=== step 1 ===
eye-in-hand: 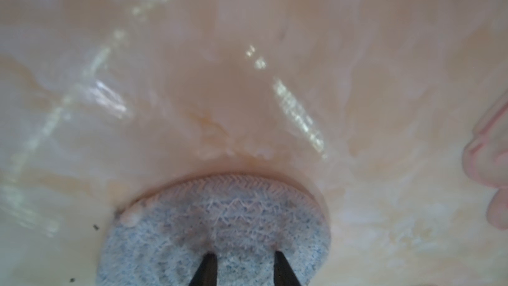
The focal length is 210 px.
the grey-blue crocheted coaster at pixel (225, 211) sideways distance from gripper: 0.8 cm left
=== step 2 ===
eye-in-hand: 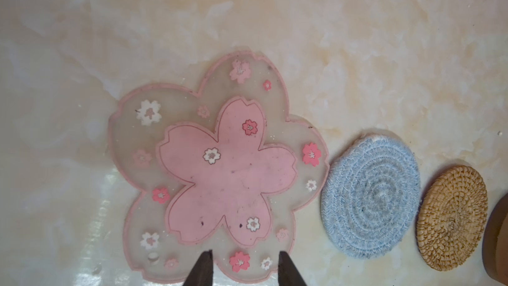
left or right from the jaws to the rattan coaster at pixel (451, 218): Right
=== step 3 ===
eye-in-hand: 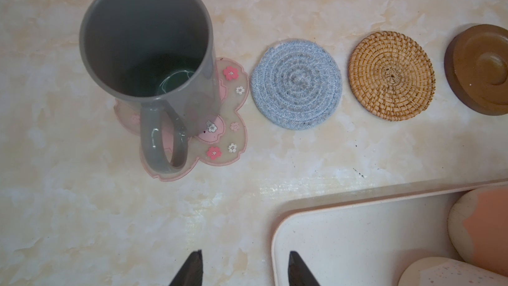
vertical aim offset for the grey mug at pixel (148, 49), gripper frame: 7.3 cm up
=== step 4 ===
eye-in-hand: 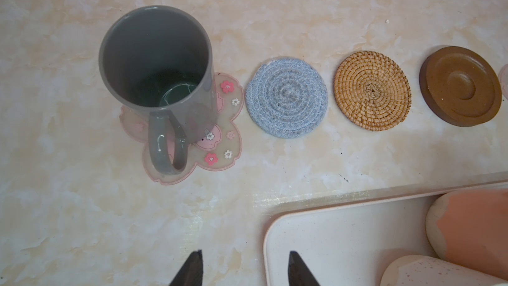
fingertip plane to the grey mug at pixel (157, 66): 16.0 cm
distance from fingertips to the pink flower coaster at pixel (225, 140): 17.6 cm
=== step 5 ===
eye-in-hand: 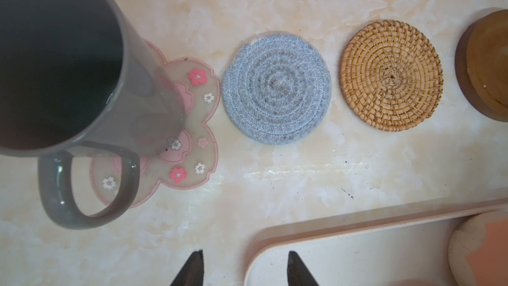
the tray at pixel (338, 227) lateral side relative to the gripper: Right
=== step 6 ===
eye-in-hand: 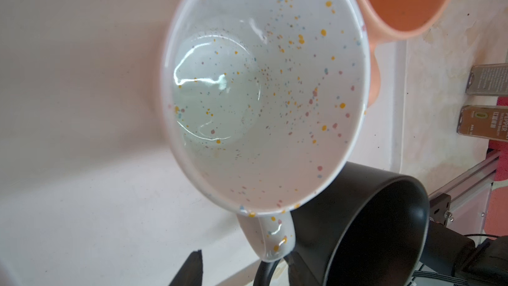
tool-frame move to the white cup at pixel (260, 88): 1.1 cm right, then 5.2 cm up, then 9.0 cm forward
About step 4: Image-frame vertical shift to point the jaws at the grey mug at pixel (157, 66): Up
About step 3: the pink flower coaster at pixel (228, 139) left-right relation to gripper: Left
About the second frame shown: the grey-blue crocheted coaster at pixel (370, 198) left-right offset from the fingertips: 10.8 cm right
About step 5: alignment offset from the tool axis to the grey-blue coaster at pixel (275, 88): 2.9 cm right, then 4.0 cm up
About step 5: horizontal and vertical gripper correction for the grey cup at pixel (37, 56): 12.3 cm left, then 7.5 cm up
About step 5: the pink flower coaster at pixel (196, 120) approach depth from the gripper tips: 12.9 cm
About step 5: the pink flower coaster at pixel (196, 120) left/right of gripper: Left
